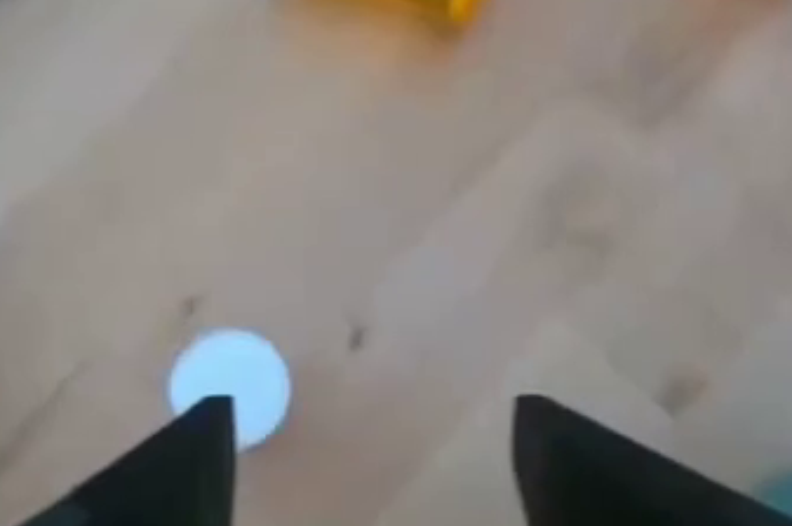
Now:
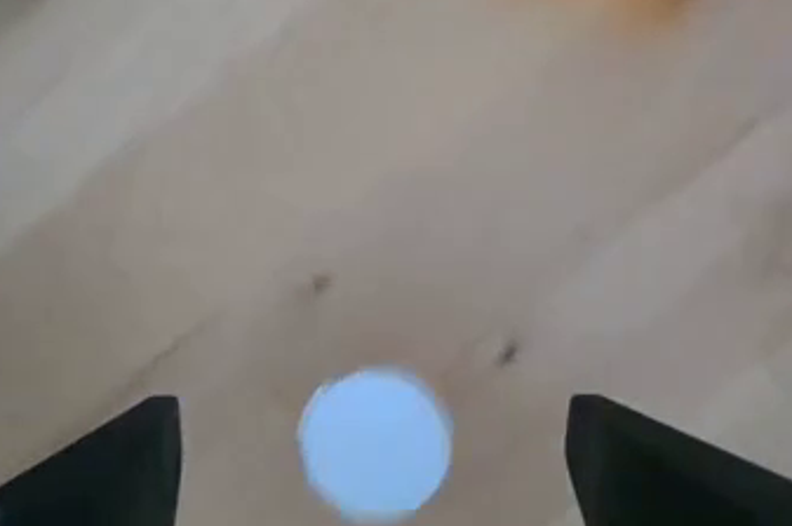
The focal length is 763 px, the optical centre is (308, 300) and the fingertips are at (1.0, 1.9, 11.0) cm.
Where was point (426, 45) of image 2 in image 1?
[250, 106]
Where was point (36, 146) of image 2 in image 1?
out of view
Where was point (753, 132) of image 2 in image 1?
[517, 140]
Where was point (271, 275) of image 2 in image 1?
[148, 304]
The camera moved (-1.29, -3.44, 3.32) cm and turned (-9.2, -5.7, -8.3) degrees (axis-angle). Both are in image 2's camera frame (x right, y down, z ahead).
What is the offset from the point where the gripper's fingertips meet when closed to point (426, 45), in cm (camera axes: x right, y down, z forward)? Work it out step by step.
In image 1: (250, 106)
Lens distortion: small
Without the rotation = (250, 106) rotated by (9.2, 5.7, 8.3) degrees = (364, -32)
Parallax in y = -32 - 45 = -77 px
Pixels from centre = -32 - 300 = -332 px
Depth = (focal length * move down - pixels from centre * move ahead) / parallax = (763 * (-3.44) - (-332) * 3.32) / (-77) = (-2624.72 - (-1102.24)) / (-77) = -1522.48 / (-77) = 19.8 cm
Right of the camera = (x - centre x) * depth / focal length = (426 - 308) * 19.8 / 763 = 3.1 cm
Down from the camera = (y - centre y) * depth / focal length = (45 - 300) * 19.8 / 763 = -6.6 cm
From the fingertips = (right, down, depth) - fingertips = (3.1, -6.6, 19.8) - (1.0, 1.9, 11.0) = (2.1, -8.5, 8.8) cm
Would closing now pinch that exact spot? no
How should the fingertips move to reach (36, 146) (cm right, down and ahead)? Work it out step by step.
In image 1: out of view, so can't triangulate
Estimated depth ~ 20.2 cm
Right of the camera = (x - centre x) * depth / focal length = (36 - 308) * 20.2 / 763 = -7.2 cm
Down from the camera = (y - centre y) * depth / focal length = (146 - 300) * 20.2 / 763 = -4.1 cm
From the fingertips = (right, down, depth) - fingertips = (-7.2, -4.1, 20.2) - (1.0, 1.9, 11.0) = (-8.2, -6.0, 9.2) cm
Would closing now pinch that exact spot? no
